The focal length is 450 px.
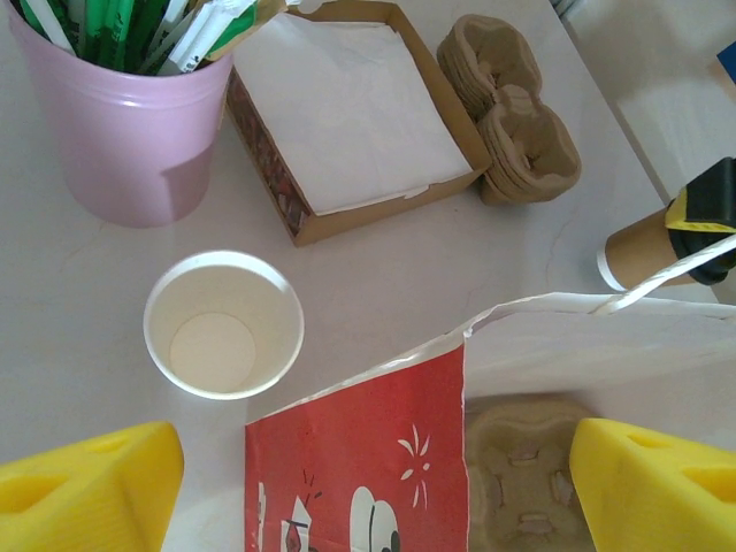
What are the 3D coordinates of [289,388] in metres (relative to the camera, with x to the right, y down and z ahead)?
(-0.061, 0.087, 0.348)

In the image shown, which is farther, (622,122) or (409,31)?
(622,122)

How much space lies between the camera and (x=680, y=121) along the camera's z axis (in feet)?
2.21

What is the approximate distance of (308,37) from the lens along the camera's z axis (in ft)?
1.40

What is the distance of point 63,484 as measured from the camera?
0.07m

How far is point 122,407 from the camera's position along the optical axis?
29.9 cm

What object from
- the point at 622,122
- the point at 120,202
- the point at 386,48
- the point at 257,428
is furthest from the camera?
the point at 622,122

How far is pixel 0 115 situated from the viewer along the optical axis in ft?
1.10

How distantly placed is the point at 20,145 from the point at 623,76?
31.94 inches

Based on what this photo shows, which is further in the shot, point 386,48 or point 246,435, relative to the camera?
point 386,48

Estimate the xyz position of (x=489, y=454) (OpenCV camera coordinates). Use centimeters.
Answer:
(8.4, 12.6, 31.6)

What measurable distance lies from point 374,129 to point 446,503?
392mm

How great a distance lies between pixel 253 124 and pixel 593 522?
14.41 inches

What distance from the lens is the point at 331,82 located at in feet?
1.42

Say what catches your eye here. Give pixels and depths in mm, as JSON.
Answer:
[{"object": "empty white cup", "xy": [224, 324], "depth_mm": 344}, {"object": "pulp tray", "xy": [518, 484], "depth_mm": 321}]

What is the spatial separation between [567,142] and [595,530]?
0.47 meters

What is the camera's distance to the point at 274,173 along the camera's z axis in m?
0.38

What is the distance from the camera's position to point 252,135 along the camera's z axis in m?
0.39
